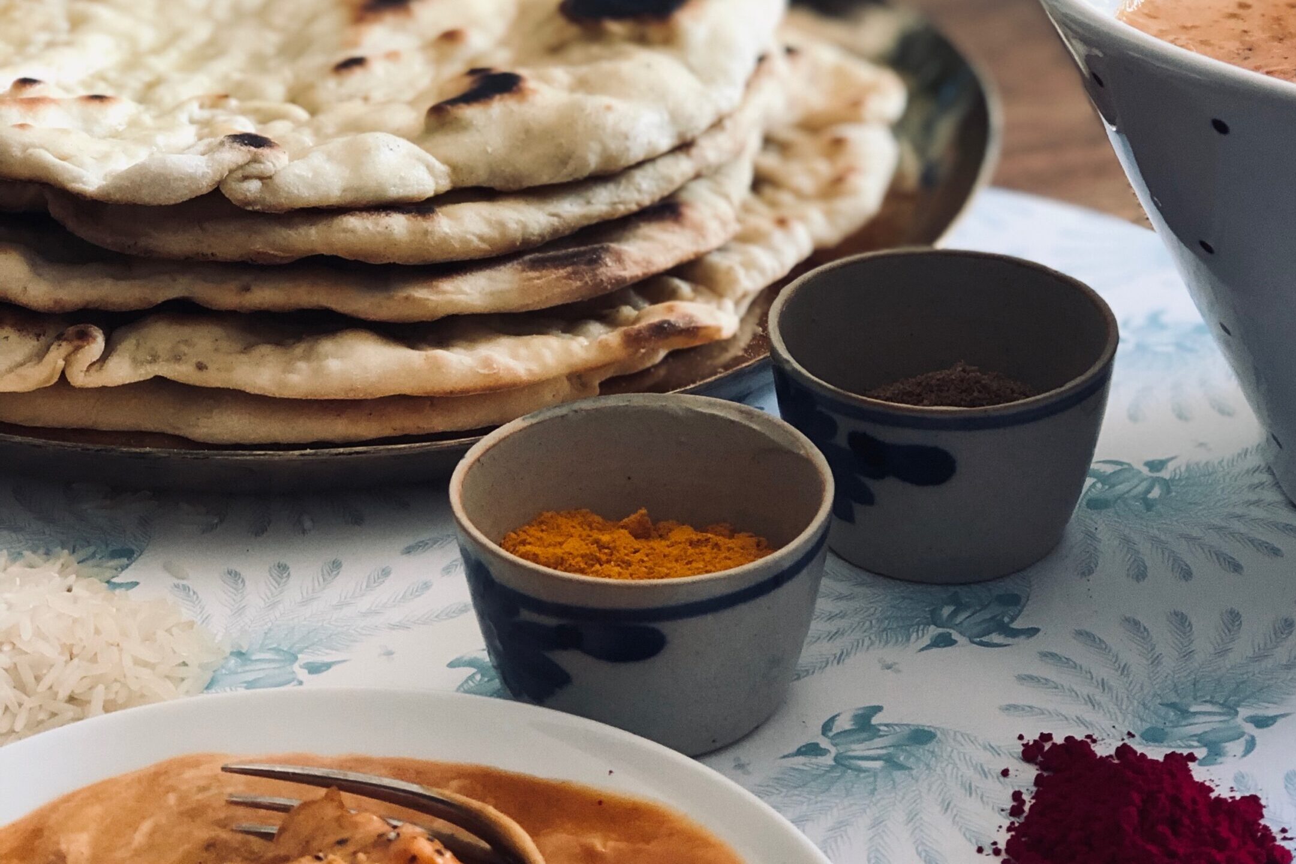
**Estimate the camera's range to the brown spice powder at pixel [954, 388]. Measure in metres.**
0.482 metres

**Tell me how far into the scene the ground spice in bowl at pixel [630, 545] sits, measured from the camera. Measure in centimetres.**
43.9 centimetres

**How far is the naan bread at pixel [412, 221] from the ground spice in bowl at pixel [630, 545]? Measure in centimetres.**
9.8 centimetres

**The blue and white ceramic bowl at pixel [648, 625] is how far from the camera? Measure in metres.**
0.407 metres

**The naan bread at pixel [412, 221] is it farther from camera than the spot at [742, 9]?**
no

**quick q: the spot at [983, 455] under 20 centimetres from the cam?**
no

